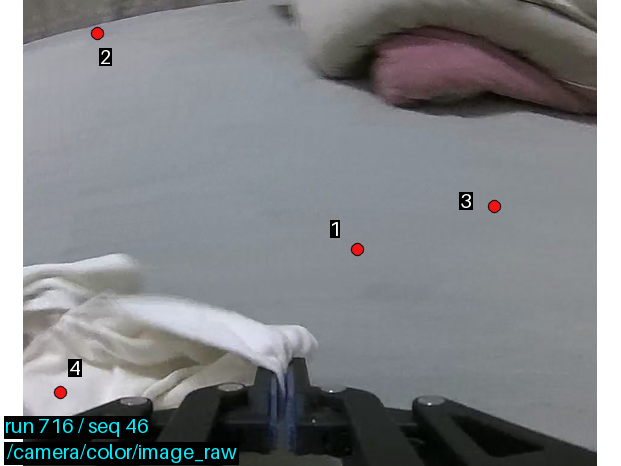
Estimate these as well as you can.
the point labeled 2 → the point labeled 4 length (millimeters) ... 1258
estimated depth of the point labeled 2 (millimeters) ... 1112
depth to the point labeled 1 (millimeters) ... 306
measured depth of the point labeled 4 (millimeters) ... 162
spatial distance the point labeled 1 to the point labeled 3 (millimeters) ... 129
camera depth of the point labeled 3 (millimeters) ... 345
